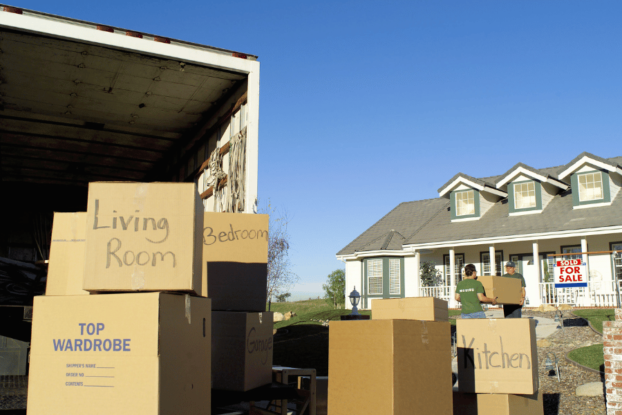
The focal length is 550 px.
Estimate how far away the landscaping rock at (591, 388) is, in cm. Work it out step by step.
Edges: (575, 390), (603, 388)
Real size ~ 32.3 cm
Size in pixels = sqrt((603 - 575)**2 + (390 - 388)**2) = 28 px
Distance = focal length * real size / size in pixels = 550 * 32.3 / 28 = 634.5 cm
